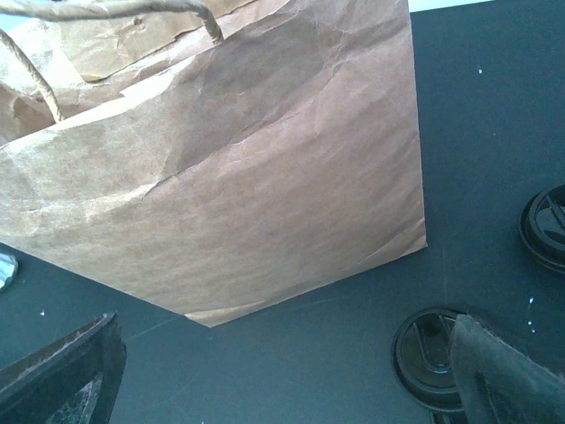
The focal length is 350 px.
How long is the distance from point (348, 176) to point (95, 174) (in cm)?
14.5

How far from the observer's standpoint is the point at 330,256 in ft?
1.006

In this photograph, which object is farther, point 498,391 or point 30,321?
point 30,321

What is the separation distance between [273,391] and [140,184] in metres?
0.269

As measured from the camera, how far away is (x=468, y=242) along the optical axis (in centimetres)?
36.1

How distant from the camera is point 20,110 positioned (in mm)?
246

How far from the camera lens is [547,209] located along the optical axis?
31.6 centimetres

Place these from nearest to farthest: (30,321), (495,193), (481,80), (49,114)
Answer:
(49,114) < (495,193) < (481,80) < (30,321)

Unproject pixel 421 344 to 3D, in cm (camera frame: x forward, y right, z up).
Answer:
(30.4, 12.0, -11.4)

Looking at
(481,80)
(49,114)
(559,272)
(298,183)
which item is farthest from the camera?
(481,80)

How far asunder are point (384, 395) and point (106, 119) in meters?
0.315

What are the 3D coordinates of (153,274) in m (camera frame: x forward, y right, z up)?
(0.252, -0.093, -0.045)

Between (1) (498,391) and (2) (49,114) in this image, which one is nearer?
(1) (498,391)

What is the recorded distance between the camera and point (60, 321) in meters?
0.487

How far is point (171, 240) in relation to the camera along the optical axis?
0.217 metres

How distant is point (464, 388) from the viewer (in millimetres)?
88

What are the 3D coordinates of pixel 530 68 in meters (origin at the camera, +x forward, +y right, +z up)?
(0.445, 0.312, 0.181)

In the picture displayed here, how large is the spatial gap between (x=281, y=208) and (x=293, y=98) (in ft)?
0.249

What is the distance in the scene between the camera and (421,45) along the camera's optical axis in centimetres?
52.9

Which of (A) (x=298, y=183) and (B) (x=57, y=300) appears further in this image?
(B) (x=57, y=300)

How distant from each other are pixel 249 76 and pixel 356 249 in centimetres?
20.8

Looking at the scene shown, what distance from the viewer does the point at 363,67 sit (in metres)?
0.177

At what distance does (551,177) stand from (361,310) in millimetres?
241
